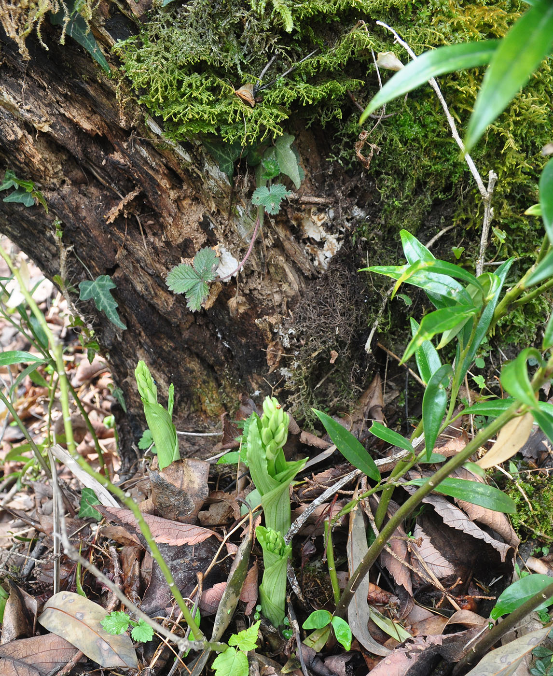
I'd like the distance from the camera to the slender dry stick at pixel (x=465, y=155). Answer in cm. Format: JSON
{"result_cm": 39.0}
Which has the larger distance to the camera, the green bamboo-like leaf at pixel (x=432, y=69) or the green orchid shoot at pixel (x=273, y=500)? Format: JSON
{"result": "green orchid shoot"}
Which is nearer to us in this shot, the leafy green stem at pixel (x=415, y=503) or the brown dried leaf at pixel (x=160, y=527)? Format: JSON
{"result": "leafy green stem"}
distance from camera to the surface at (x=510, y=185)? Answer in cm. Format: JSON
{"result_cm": 46.7}
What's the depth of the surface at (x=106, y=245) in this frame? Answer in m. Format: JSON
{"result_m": 0.508}
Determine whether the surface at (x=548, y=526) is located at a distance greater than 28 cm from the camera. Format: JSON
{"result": true}
